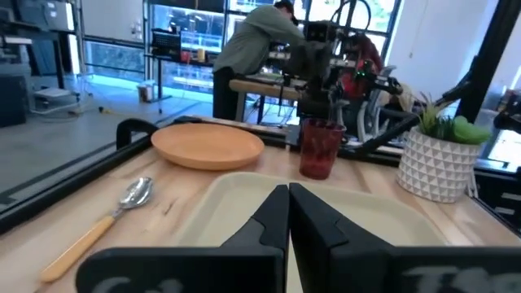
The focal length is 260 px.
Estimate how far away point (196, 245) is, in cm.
32.8
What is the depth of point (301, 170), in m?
0.577
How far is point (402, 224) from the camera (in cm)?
43.6
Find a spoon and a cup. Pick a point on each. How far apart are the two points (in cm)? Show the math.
Spoon: pixel (138, 194), depth: about 39.2 cm
Cup: pixel (322, 134), depth: about 52.9 cm
Difference in the image plane: about 32.0 cm
Depth difference = 52.9 - 39.2 = 13.7 cm
Straight-line distance = sqrt(difference in the image plane^2 + depth difference^2) = sqrt(32.0^2 + 13.7^2) = 34.8 cm
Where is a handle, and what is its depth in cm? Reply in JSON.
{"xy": [60, 265], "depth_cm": 27.0}
